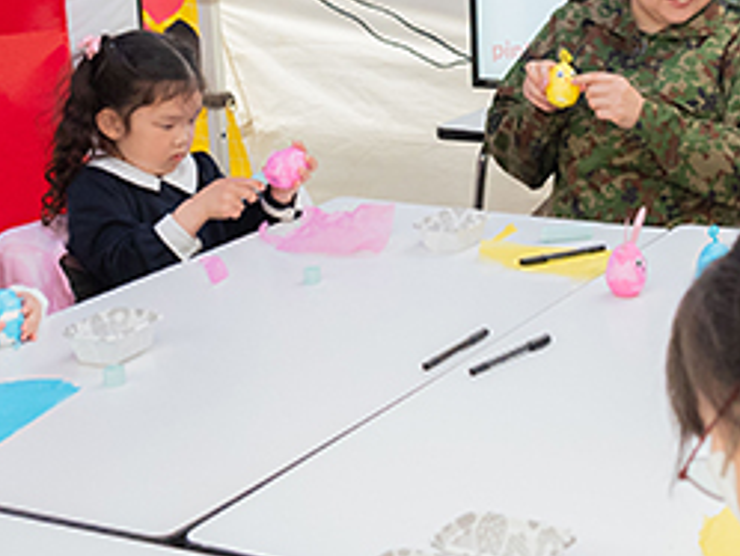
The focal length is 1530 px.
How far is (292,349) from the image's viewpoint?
2.19 meters

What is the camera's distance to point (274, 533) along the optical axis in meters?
1.62

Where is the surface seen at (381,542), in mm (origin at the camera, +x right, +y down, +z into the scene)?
(13, 270, 1584)

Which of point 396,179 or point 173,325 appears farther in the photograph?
point 396,179

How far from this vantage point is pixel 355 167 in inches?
207

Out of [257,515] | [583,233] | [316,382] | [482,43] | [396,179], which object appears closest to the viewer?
[257,515]

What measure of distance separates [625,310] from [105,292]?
924 mm

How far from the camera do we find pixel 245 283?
2526 millimetres

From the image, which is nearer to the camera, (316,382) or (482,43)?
(316,382)

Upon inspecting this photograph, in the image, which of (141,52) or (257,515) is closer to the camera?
(257,515)

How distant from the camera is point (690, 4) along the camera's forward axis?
3.03m

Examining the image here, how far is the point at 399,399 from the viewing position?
1.98 meters

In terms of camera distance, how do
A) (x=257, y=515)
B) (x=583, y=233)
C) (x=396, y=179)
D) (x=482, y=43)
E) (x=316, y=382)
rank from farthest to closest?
(x=396, y=179) → (x=482, y=43) → (x=583, y=233) → (x=316, y=382) → (x=257, y=515)

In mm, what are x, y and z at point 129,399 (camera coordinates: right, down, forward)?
(-311, 157, 2022)

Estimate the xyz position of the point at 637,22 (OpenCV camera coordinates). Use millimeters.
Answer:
(556, -531, 3123)

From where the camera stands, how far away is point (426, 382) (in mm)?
2039

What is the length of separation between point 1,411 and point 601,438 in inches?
30.2

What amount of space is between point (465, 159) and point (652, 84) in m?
2.30

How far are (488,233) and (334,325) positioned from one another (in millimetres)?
561

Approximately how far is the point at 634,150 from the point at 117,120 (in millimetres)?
1044

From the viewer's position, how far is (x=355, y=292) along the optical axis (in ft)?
8.04

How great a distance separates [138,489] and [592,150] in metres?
1.64

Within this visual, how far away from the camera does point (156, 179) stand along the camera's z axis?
2.81 m
